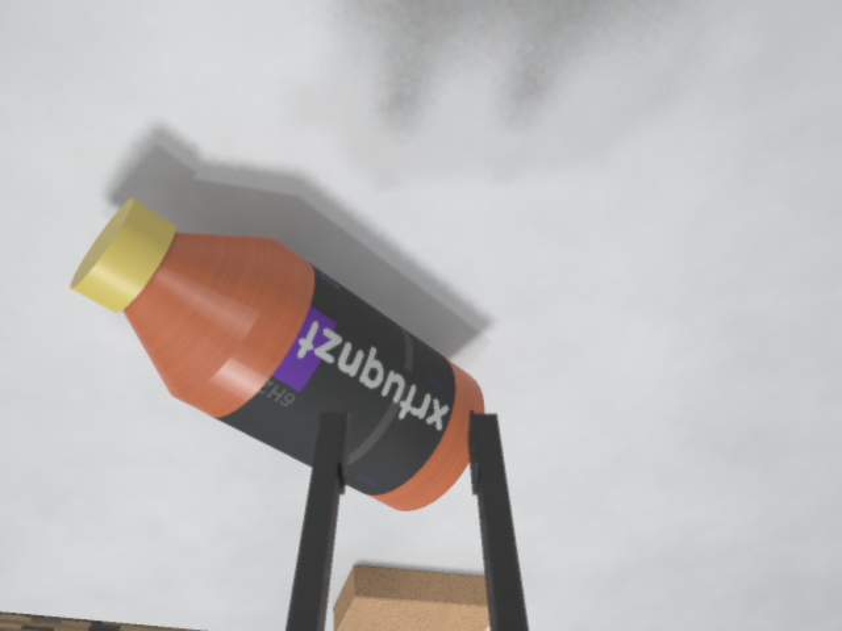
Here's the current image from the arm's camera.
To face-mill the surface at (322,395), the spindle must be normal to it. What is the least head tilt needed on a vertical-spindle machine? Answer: ~25 degrees.
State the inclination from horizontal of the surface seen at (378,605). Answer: ~2 degrees.
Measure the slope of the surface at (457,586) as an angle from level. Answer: ~90 degrees.
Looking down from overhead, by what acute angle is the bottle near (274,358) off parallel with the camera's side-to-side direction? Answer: ~45 degrees.
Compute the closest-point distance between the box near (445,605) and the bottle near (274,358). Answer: ~105 millimetres.
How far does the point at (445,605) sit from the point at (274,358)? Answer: ~217 millimetres.
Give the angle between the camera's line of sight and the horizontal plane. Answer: ~51 degrees.
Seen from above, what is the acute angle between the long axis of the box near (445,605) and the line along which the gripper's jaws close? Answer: ~18 degrees.
